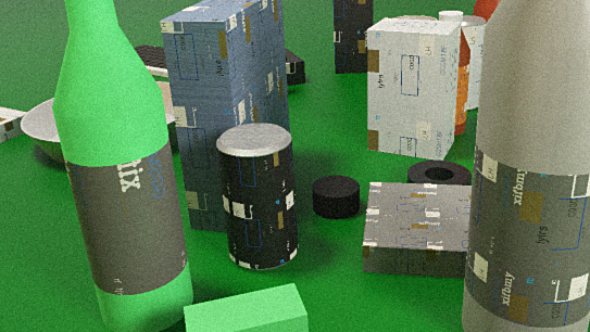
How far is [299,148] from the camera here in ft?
2.489

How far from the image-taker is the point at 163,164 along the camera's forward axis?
1.377 feet

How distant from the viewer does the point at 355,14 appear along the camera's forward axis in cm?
98.9

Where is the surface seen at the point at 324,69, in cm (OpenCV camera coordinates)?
(5.5, -18.2, 106.6)

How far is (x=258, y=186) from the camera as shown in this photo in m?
0.482

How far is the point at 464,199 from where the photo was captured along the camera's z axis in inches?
22.12

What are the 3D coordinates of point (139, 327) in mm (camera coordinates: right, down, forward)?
(-122, 126, 456)

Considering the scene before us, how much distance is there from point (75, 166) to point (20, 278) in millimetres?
199

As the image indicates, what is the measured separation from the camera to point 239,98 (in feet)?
1.742

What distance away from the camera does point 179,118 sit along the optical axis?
0.538 m

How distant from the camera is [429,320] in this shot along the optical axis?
1.496 feet

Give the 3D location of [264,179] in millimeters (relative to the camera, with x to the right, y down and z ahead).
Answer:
(-25, 11, 480)

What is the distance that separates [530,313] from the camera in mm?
383

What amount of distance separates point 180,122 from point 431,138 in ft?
1.034
